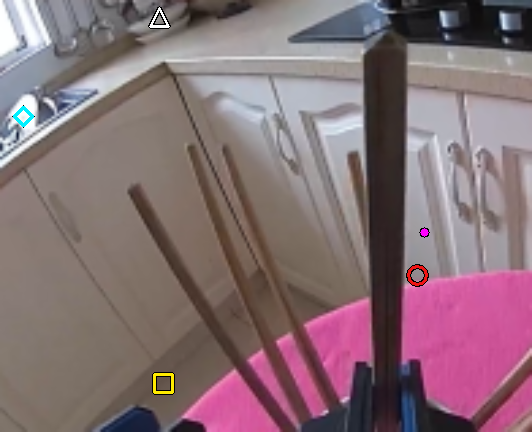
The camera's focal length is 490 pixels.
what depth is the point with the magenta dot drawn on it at 32.3 inches
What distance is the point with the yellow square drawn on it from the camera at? 55.3 inches
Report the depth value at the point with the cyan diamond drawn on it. 46.9 inches
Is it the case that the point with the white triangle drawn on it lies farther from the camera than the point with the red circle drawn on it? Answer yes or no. yes
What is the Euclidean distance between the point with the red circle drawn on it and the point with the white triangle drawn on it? 45.0 inches
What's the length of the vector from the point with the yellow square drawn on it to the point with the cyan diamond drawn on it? 33.6 inches
